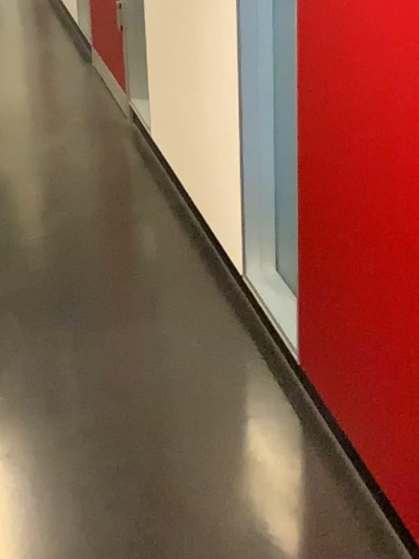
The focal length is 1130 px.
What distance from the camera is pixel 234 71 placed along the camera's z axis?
2.77m

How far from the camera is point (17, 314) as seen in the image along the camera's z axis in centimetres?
304

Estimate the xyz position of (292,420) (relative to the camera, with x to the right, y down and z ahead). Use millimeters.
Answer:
(181, 306, 2534)

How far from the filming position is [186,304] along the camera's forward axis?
306 centimetres

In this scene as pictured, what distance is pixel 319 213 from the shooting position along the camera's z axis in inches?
91.1

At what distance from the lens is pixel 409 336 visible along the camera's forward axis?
1.95m

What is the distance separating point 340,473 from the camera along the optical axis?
7.74ft

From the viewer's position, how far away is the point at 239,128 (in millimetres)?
2832

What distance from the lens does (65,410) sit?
2.60 metres

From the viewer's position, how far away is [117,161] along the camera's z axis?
4.16 m
